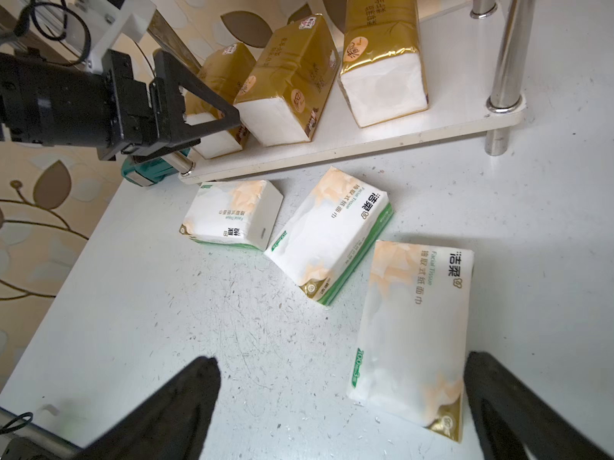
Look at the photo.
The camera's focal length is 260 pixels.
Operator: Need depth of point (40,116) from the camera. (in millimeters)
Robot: around 198 millimeters
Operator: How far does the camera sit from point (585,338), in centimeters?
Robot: around 19.0 centimeters
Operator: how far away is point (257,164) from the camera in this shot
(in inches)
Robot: around 15.0 inches
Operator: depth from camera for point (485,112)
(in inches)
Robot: around 9.6 inches
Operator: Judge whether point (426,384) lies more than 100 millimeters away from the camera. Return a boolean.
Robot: true
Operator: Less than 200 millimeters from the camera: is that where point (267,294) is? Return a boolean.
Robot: false
